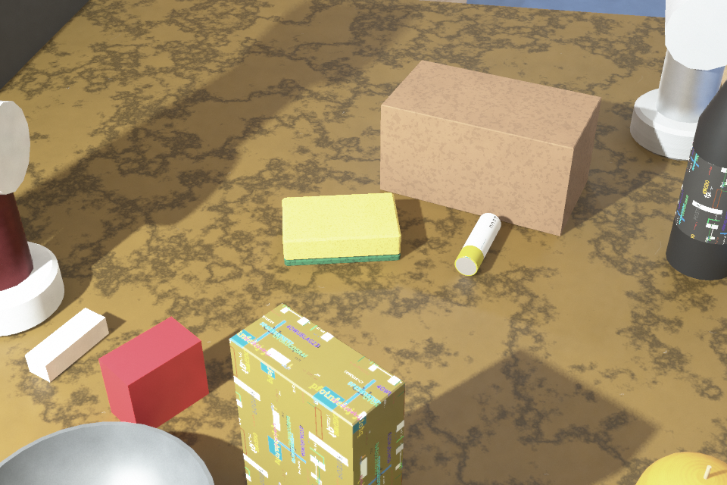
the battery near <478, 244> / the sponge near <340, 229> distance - 122 mm
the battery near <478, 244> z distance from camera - 831 mm
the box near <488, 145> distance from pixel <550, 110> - 70 mm
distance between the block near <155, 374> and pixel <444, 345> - 233 mm
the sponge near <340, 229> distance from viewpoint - 835 mm
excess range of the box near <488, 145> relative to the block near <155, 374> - 183 mm
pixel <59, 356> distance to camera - 728 mm
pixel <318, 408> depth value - 497 mm
